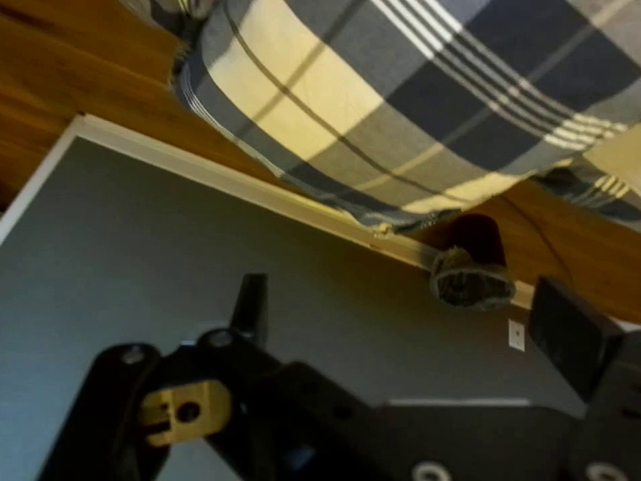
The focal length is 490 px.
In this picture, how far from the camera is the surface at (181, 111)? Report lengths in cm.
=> about 174.6 cm
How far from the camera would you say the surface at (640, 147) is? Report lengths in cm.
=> about 59.6 cm
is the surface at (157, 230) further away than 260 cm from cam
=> nope
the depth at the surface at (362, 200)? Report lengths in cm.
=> about 64.6 cm
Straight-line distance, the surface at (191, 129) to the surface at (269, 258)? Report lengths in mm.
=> about 562 mm
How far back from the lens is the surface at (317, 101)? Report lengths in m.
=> about 0.511 m
